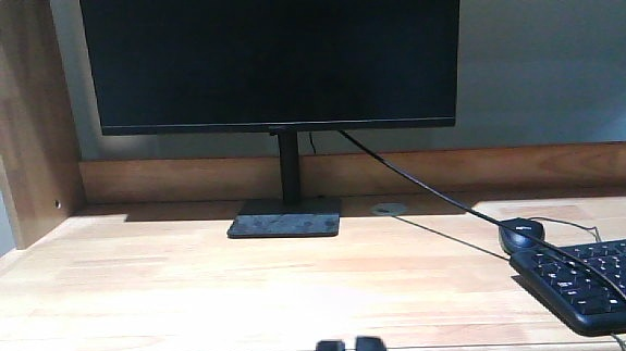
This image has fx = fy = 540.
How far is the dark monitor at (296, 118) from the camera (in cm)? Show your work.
Actual span ≈ 53.9 cm
Edge pixels: (100, 118), (454, 118)
Apparent span = 454 − 100 = 354 px
Distance from the camera = focal length × actual span / apparent span = 540 × 53.9 / 354 = 82.2 cm
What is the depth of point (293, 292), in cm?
65.9
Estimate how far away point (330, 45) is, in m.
0.792
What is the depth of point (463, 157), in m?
1.017
